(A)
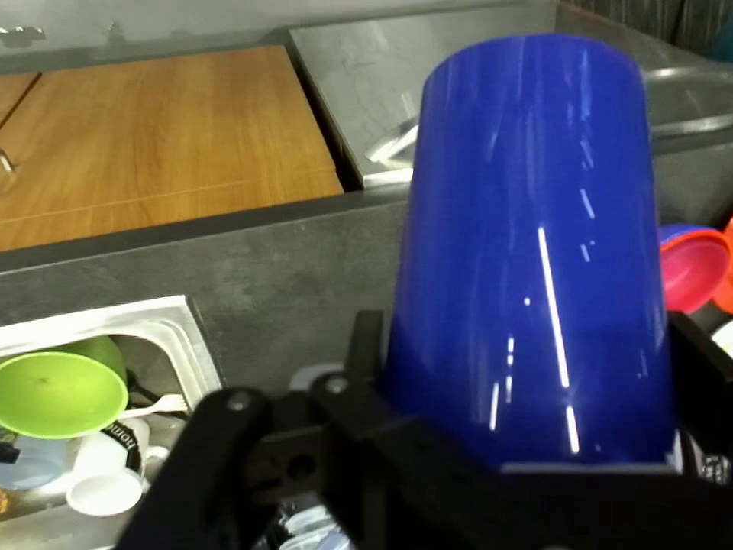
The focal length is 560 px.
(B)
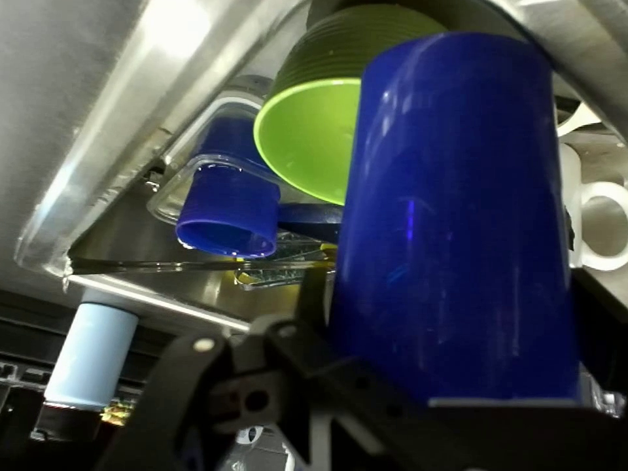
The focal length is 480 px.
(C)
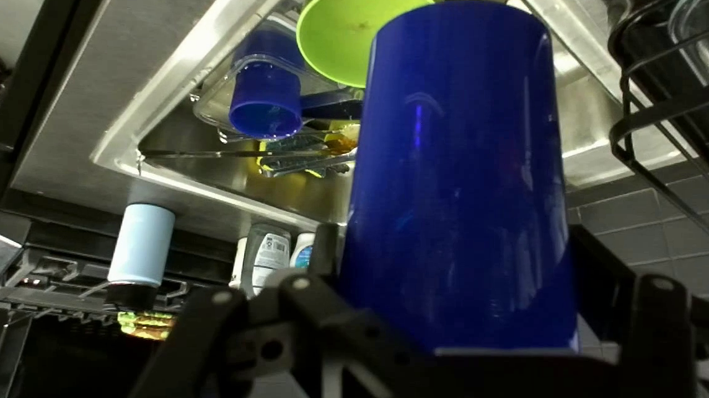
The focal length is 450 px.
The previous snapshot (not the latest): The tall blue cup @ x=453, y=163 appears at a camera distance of 12.8 cm.
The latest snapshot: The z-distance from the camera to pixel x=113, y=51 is 37.4 cm.
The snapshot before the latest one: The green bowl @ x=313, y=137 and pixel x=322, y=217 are 7.7 cm apart.
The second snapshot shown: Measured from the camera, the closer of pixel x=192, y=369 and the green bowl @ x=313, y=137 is pixel x=192, y=369.
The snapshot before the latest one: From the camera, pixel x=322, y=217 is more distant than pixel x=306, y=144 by 5.7 cm.
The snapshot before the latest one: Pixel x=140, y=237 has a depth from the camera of 46.3 cm.
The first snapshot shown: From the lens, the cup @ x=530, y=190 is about 12.7 cm away.
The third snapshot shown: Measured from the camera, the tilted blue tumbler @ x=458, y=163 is 13.0 cm away.
